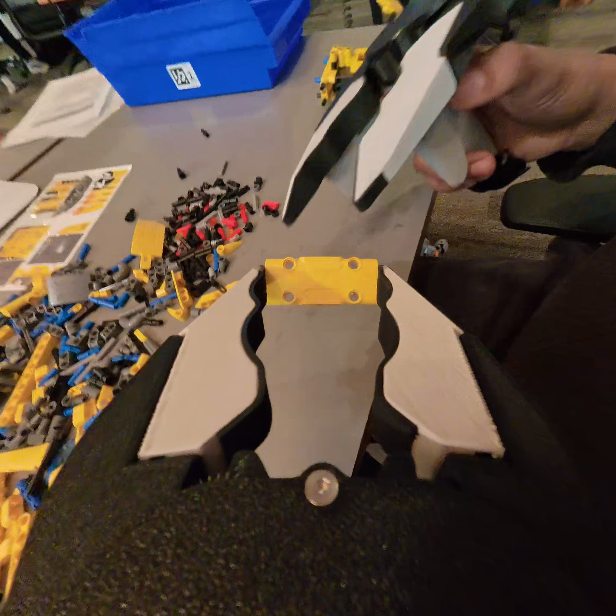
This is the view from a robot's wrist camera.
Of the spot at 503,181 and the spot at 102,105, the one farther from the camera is the spot at 102,105.
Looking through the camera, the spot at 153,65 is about 42.5 cm away.
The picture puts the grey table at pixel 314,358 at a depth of 20.0 cm.
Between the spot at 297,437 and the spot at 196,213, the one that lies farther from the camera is the spot at 196,213.
